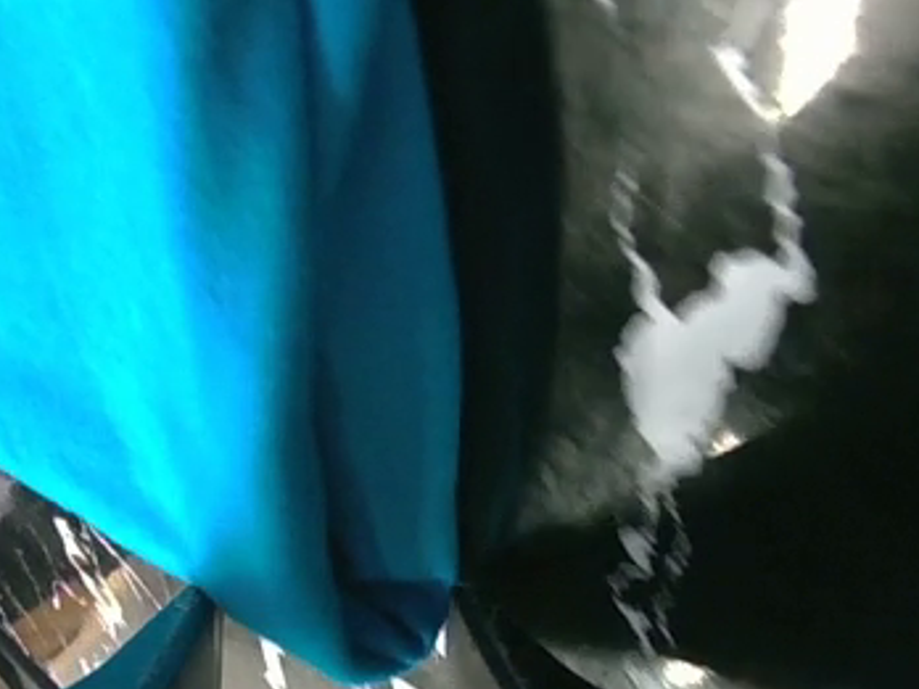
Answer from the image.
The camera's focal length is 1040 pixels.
**From the tips of the fingers, how far forward along the approach axis is the teal-blue t-shirt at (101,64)? Use a full sentence.**
The fingertips would come level with the teal-blue t-shirt after a forward move of 10 mm.

**sideways move needed to align with the teal-blue t-shirt? Use a full sentence.**
Laterally, the teal-blue t-shirt lies away from the gripper tips by 21 mm left.

